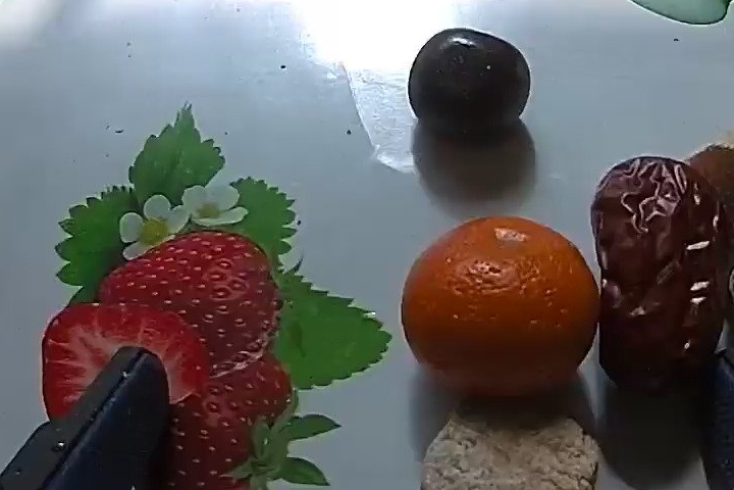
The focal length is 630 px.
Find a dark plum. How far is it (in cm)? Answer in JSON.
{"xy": [469, 82], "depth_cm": 13.2}
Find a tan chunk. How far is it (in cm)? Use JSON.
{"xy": [510, 483], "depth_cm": 8.6}
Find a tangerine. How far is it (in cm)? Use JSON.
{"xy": [500, 304], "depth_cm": 9.3}
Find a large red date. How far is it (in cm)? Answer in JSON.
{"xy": [660, 274], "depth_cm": 9.9}
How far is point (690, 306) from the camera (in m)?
0.097
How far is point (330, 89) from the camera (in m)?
0.154
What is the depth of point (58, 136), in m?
0.146
